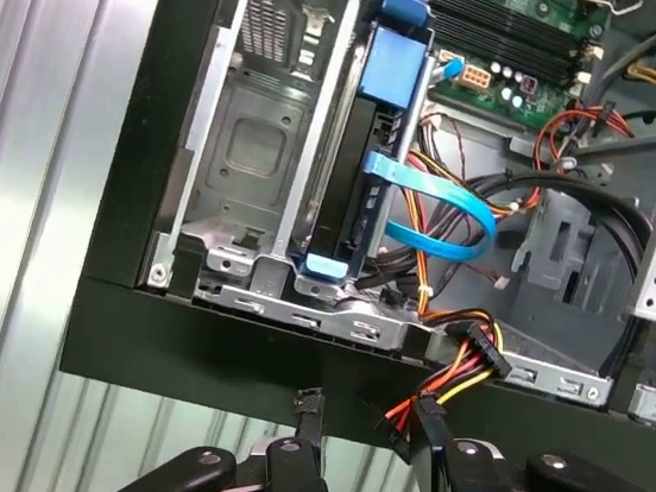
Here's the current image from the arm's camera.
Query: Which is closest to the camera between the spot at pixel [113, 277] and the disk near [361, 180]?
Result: the spot at pixel [113, 277]
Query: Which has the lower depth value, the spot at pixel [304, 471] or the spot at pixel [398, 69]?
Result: the spot at pixel [304, 471]
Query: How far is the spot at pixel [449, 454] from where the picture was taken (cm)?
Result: roughly 10.6 cm
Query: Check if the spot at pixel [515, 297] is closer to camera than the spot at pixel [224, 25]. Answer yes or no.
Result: no
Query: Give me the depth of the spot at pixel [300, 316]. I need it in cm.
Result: roughly 17.8 cm
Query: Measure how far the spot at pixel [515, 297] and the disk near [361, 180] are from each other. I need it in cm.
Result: roughly 22.4 cm
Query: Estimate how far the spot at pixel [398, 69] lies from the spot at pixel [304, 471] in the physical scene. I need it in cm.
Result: roughly 15.0 cm
